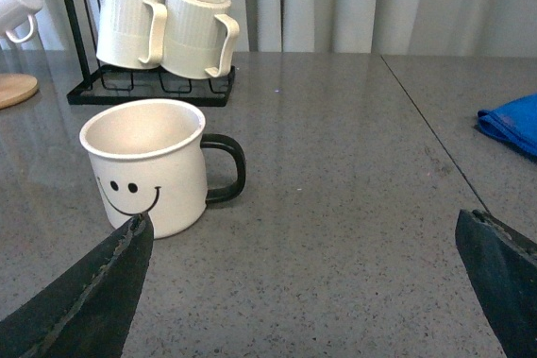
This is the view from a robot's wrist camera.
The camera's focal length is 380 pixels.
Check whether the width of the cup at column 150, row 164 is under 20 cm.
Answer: Yep
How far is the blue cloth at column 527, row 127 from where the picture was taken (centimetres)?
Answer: Roughly 42.2 cm
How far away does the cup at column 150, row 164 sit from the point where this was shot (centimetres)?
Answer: Roughly 26.5 cm
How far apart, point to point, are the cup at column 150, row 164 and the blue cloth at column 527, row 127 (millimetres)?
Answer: Roughly 411 mm
